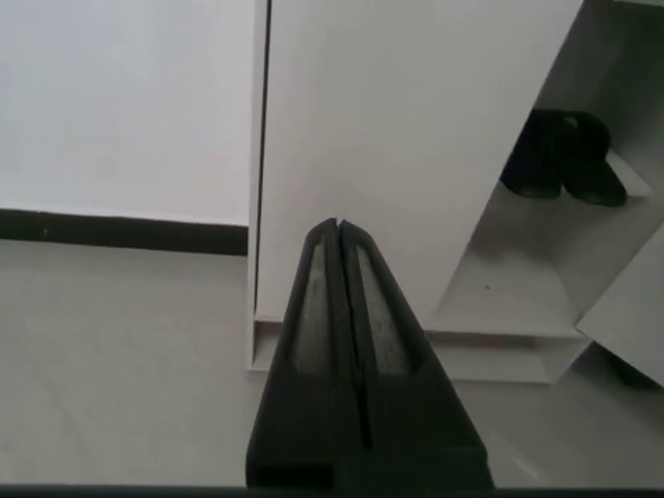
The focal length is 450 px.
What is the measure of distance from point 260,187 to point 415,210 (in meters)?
0.161

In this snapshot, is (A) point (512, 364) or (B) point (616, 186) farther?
(A) point (512, 364)

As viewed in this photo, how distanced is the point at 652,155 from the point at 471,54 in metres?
0.359

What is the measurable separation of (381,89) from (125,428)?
0.541 meters

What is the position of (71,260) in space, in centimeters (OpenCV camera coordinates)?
(-46.6, 2.1, 77.7)

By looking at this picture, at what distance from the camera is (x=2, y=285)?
723mm

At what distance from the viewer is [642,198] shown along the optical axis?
59.1 cm

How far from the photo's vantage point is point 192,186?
750 mm

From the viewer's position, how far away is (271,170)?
418 mm

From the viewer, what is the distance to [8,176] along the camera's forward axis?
716mm

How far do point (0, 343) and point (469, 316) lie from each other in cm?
70.3

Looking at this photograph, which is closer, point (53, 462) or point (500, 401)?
point (53, 462)

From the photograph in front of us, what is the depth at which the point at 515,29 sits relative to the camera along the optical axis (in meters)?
0.360

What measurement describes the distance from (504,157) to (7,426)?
69.3cm

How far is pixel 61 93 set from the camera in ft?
2.079

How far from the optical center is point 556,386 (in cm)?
75.3

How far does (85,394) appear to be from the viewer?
0.619 meters

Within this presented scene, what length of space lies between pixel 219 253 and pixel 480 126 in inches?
21.81

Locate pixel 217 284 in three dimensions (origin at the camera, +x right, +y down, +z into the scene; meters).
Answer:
(-0.203, 0.062, 0.788)

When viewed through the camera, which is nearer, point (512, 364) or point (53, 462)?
point (53, 462)

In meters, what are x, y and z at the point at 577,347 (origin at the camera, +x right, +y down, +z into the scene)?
(0.357, 0.145, 0.684)
